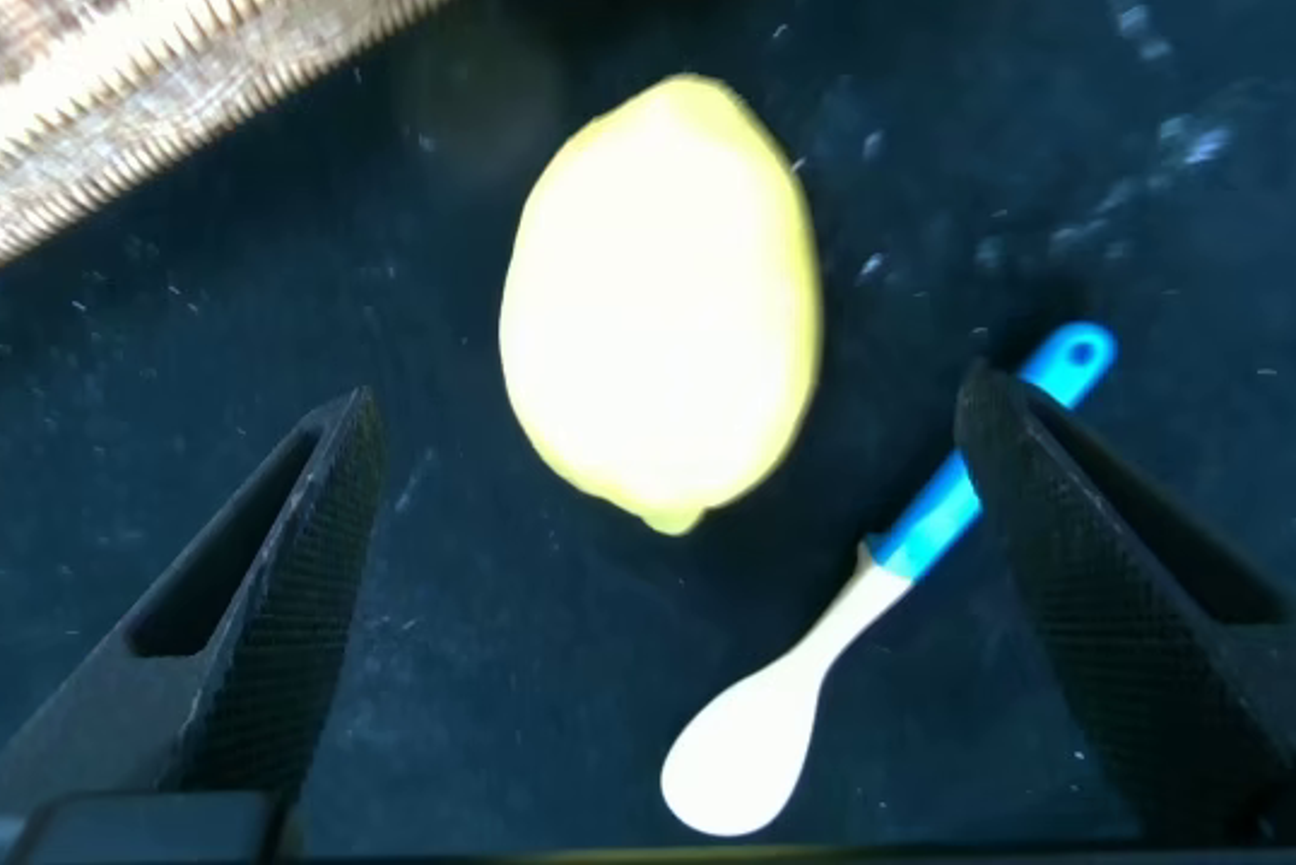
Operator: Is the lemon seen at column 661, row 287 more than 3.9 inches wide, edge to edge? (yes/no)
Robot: No.
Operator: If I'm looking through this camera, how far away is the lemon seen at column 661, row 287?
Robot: About 13.8 centimeters.
